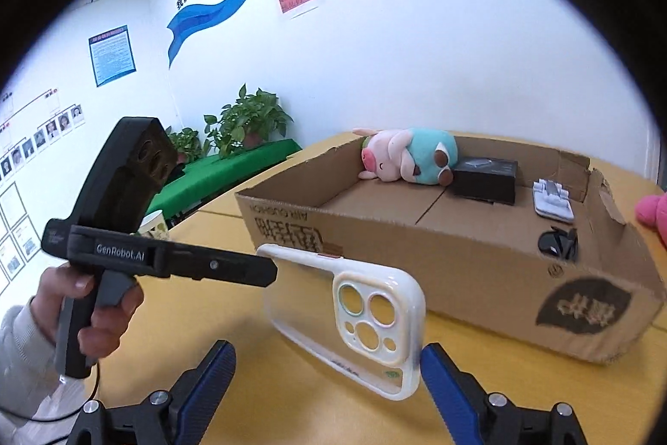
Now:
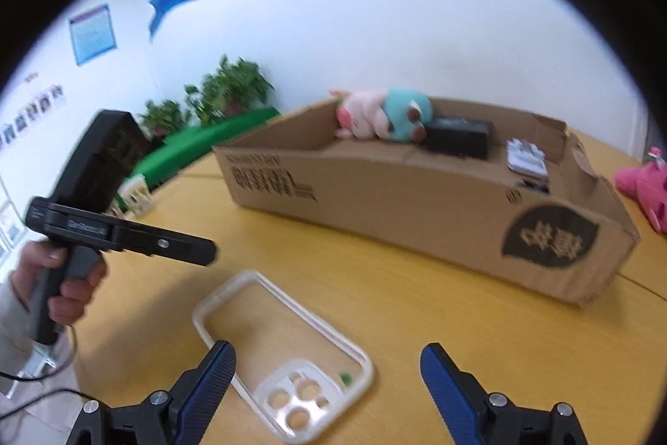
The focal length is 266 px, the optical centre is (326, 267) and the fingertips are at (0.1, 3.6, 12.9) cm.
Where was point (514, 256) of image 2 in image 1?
[548, 324]
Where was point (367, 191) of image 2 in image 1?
[400, 255]
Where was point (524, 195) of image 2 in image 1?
[566, 269]
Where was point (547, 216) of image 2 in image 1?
[584, 288]
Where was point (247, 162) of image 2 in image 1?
[272, 213]
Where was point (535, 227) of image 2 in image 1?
[572, 299]
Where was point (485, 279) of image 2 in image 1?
[514, 344]
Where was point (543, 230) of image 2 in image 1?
[579, 301]
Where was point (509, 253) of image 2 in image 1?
[543, 322]
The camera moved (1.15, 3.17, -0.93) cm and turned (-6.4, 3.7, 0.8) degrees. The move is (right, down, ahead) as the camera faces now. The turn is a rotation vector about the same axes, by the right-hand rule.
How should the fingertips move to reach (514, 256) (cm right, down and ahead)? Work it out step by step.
Same point in image 1: (548, 324)
Lens distortion: too large to triangulate
Depth ≈ 16.8 cm
Right of the camera ≈ 14.6 cm
Down from the camera ≈ -0.9 cm
Offset = (right, down, depth) - fingertips = (14.6, -0.9, 16.8) - (0.1, 3.6, 12.9) = (14.5, -4.5, 3.9) cm
Between the fingers? no
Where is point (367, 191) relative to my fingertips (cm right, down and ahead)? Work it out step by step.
Same point in image 1: (400, 255)
Lens distortion: too large to triangulate
Depth ≈ 21.5 cm
Right of the camera ≈ 3.4 cm
Down from the camera ≈ -6.4 cm
Offset = (right, down, depth) - fingertips = (3.4, -6.4, 21.5) - (0.1, 3.6, 12.9) = (3.3, -10.0, 8.6) cm
Between the fingers? no
